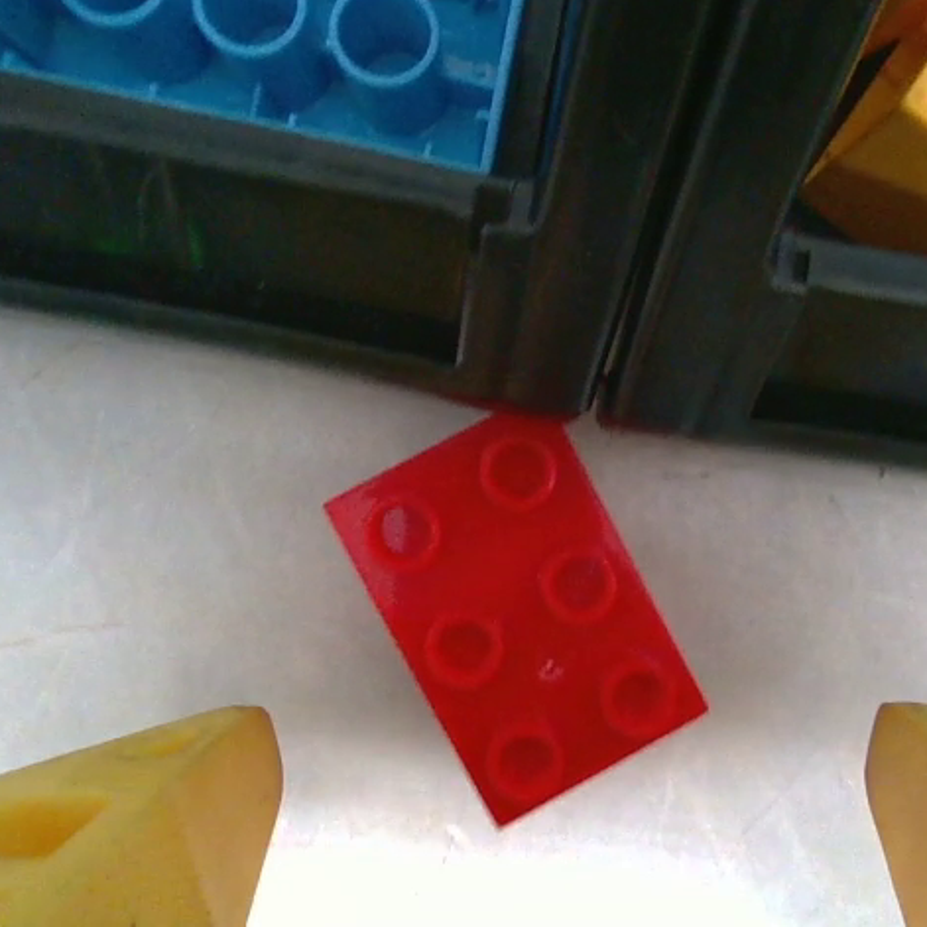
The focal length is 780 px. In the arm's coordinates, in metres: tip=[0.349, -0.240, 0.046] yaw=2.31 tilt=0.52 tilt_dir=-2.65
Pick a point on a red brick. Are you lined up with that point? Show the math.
Red brick: at (518, 642)
Spot straight below the gripper: (565, 735)
Error right in the image ≈ -0.005 m
Error up in the image ≈ 0.012 m
Image right, in the arm's axes = (cos(yaw), sin(yaw)) = (cos(2.31), sin(2.31)) = (-0.674, 0.739)
Image up, in the arm's axes = (-sin(yaw), cos(yaw)) = (-0.739, -0.674)
Move = error right × image right + error up × image up = -0.005 × (-0.674, 0.739) + 0.012 × (-0.739, -0.674) = (-0.005, -0.012) m
New position = tip + move = (0.349, -0.240) + (-0.005, -0.012) = (0.344, -0.252) m
Distance to move = √((-0.005)² + (-0.012)²) = 0.013 m
Lined up (within 0.02 m)? 0.013 < 0.02, so yes
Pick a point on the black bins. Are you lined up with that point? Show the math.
Black bins: at (243, 229)
Spot straight below the gripper: (565, 735)
Error right in the image ≈ -0.034 m
Error up in the image ≈ 0.057 m
Image right, in the arm's axes = (cos(yaw), sin(yaw)) = (cos(2.31), sin(2.31)) = (-0.674, 0.739)
Image up, in the arm's axes = (-sin(yaw), cos(yaw)) = (-0.739, -0.674)
Move = error right × image right + error up × image up = -0.034 × (-0.674, 0.739) + 0.057 × (-0.739, -0.674) = (-0.019, -0.064) m
New position = tip + move = (0.349, -0.240) + (-0.019, -0.064) = (0.330, -0.304) m
Distance to move = √((-0.019)² + (-0.064)²) = 0.067 m
Lined up (within 0.02 m)? 0.067 ≥ 0.02, so no
